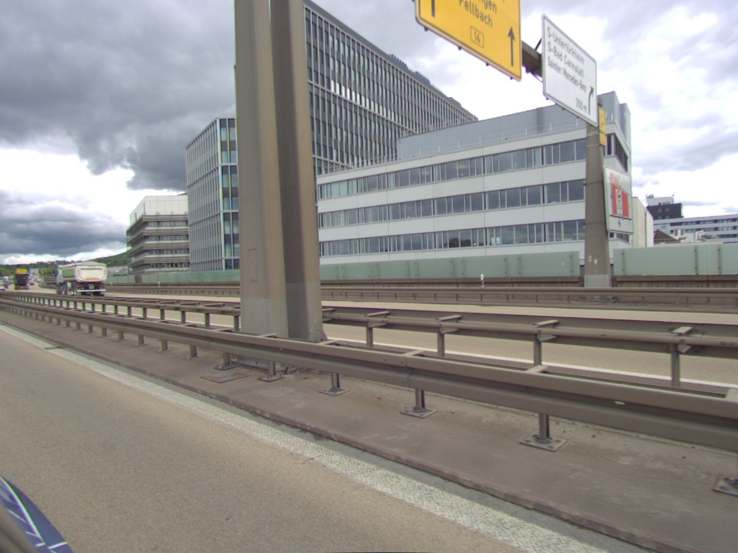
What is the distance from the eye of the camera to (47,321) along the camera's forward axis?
17.6m

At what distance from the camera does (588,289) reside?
55.7 ft

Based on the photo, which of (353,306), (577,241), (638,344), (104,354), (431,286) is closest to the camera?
(638,344)

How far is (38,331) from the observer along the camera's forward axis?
14.1 metres

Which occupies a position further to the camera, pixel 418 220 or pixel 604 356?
pixel 418 220

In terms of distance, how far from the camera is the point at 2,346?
11278mm

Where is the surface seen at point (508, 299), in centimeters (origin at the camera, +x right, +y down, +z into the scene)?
(606, 95, 1974)

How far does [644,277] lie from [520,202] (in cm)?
3805

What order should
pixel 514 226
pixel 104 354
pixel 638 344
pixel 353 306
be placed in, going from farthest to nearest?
pixel 514 226 > pixel 104 354 > pixel 353 306 > pixel 638 344

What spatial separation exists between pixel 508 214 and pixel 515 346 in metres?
40.8

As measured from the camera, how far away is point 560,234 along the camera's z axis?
142 feet

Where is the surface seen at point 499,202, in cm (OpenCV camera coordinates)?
(1571, -859, 5444)

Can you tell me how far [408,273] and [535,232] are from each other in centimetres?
2452

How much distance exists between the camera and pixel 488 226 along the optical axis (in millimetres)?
47346

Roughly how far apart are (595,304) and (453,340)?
10.4 meters

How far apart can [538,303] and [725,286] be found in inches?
240

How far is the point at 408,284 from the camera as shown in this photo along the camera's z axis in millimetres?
25093

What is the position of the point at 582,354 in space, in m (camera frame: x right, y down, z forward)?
(3.21, 1.14, 6.79)

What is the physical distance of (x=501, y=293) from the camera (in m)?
19.5

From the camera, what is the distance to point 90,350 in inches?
396

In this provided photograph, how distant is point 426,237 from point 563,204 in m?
15.0

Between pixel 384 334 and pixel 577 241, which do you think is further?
pixel 577 241
